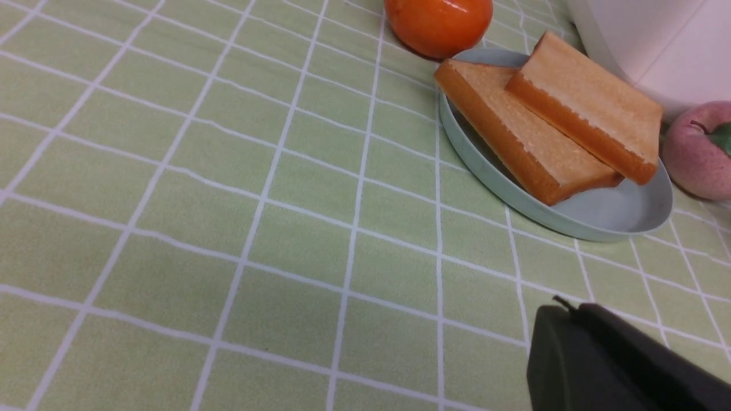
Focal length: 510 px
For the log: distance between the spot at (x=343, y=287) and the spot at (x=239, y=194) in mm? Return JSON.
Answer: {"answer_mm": 65}
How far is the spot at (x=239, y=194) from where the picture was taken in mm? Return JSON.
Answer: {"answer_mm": 237}
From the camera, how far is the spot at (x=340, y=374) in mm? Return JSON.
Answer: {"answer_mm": 201}
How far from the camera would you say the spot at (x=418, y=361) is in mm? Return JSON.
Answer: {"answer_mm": 219}
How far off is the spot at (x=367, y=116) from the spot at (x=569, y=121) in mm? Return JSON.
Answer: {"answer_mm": 134}
